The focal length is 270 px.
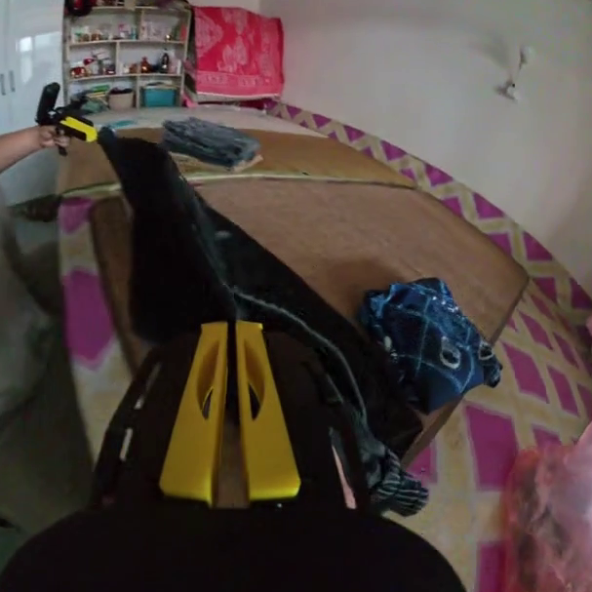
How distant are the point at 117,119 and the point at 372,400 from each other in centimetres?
231.9

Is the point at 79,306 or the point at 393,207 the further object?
the point at 393,207

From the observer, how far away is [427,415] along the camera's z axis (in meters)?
0.437

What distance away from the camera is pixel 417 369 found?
18.48 inches

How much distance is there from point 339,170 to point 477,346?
1.160m

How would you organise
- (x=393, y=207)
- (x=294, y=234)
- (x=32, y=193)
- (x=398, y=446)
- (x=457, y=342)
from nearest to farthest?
(x=398, y=446) < (x=457, y=342) < (x=294, y=234) < (x=393, y=207) < (x=32, y=193)

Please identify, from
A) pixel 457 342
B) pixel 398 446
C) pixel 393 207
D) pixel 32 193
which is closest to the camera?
pixel 398 446

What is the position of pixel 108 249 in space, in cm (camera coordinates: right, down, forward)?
(-43.4, -12.1, 54.7)

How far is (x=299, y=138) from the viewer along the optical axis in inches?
72.27

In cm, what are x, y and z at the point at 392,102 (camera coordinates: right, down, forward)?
(76.6, -139.7, 173.0)

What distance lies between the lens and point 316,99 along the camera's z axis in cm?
219.6

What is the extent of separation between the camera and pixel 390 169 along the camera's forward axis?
1857mm

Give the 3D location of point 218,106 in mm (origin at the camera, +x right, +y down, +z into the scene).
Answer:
(-640, -1835, 2252)

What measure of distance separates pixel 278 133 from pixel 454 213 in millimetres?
1285

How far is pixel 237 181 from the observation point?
972mm

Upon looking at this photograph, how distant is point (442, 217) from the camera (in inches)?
55.98

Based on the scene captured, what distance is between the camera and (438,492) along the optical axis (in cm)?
35.0

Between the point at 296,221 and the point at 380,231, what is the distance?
334 millimetres

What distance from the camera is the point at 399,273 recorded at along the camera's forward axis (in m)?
0.811

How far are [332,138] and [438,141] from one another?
89.2cm

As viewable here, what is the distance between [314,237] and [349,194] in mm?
488

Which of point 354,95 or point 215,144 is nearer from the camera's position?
point 215,144

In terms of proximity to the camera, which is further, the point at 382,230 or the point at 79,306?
the point at 382,230
